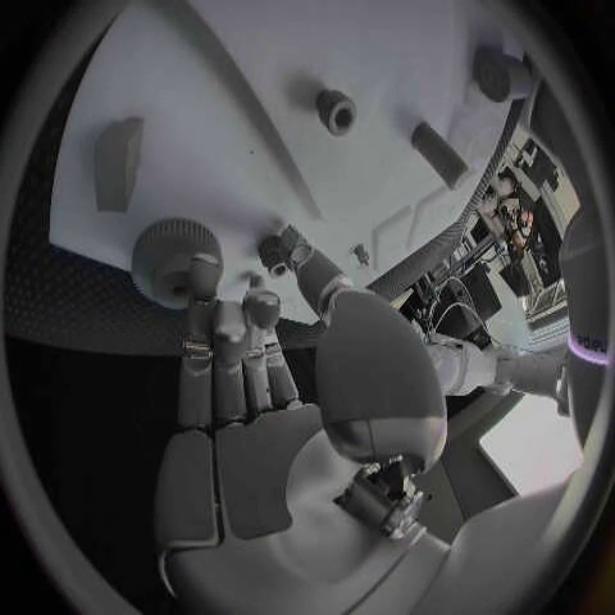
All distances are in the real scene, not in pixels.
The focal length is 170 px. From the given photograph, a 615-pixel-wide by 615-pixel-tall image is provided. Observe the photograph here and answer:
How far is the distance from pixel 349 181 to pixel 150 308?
0.580ft

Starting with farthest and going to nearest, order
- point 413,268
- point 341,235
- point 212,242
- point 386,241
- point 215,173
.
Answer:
point 413,268, point 386,241, point 341,235, point 212,242, point 215,173

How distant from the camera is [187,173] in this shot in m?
0.062

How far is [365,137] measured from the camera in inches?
2.87

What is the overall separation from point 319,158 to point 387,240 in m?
0.152

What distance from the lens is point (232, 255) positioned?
120 mm

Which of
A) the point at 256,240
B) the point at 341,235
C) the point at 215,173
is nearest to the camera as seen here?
the point at 215,173

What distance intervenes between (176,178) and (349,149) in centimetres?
8.9

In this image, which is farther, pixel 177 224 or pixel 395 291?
pixel 395 291

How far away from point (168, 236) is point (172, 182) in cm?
2.2

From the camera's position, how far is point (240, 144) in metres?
0.064

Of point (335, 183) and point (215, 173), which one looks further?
point (335, 183)

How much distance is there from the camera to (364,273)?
0.269m

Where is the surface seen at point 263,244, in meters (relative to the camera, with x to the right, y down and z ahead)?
(-0.029, -0.037, 0.123)

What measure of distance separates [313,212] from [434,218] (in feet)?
0.735

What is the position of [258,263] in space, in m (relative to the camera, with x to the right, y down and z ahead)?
(-0.037, -0.029, 0.140)

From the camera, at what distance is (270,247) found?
0.119 metres

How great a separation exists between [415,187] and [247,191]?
0.505 feet

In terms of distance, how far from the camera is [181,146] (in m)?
0.051

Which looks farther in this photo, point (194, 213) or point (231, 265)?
point (231, 265)

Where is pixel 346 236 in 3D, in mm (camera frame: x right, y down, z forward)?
(44, -57, 164)

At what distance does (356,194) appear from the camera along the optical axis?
4.30 inches

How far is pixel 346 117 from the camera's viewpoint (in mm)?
49
